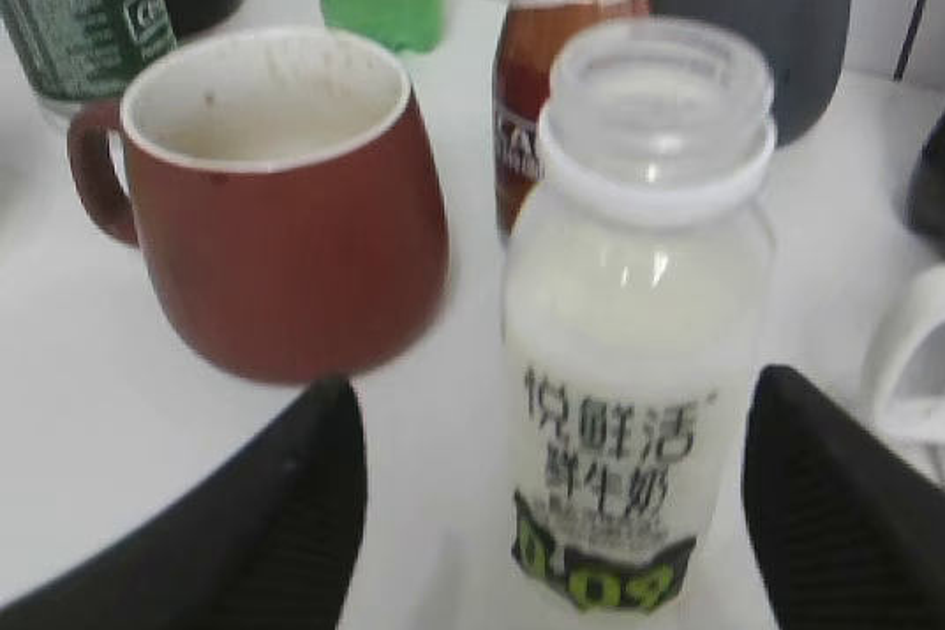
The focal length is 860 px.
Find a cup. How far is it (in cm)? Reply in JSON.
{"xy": [284, 214], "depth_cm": 21.9}
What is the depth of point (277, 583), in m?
0.088
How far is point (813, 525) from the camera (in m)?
0.096
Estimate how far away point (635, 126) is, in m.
0.139
